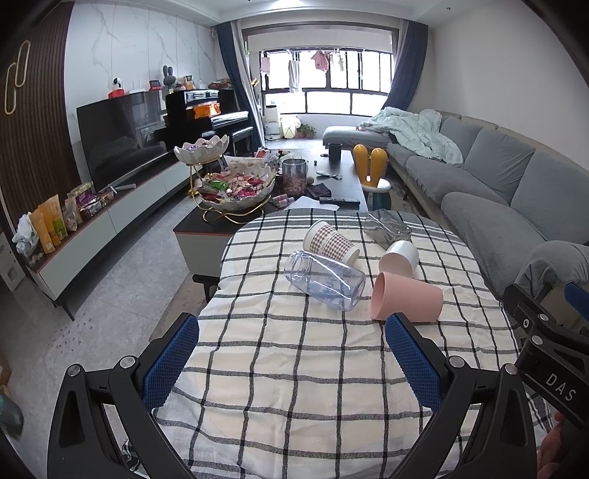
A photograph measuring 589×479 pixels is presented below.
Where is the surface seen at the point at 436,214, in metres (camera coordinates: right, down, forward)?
(0.863, -0.213, 1.139)

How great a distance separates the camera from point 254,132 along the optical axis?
3020 millimetres

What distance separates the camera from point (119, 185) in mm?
1396

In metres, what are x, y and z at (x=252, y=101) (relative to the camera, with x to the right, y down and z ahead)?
(-0.600, -2.288, 2.893)

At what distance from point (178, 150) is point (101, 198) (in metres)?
1.01

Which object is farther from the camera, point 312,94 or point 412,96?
point 312,94

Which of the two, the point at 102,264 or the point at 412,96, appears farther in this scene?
the point at 412,96

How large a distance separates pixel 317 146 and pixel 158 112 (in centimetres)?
259.3

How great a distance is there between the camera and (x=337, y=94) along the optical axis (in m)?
3.69

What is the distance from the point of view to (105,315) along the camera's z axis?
2.947 feet

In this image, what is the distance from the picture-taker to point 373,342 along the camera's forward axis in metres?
0.30

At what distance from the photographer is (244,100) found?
284.2 centimetres

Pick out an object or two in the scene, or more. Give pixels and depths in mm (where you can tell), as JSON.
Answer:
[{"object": "snack bowl stand", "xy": [236, 184], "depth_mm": 778}, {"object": "pink cup", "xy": [407, 297], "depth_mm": 285}, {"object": "white cup", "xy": [399, 259], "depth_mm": 356}, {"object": "checked paper cup", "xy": [330, 241], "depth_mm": 406}, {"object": "clear plastic cup", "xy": [326, 281]}, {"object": "TV cabinet", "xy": [110, 214], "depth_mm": 1133}]

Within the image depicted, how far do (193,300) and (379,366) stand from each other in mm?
965

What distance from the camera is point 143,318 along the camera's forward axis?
2.993ft

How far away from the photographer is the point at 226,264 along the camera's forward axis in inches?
17.69

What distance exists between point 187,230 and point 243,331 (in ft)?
1.80

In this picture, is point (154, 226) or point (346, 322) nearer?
point (346, 322)
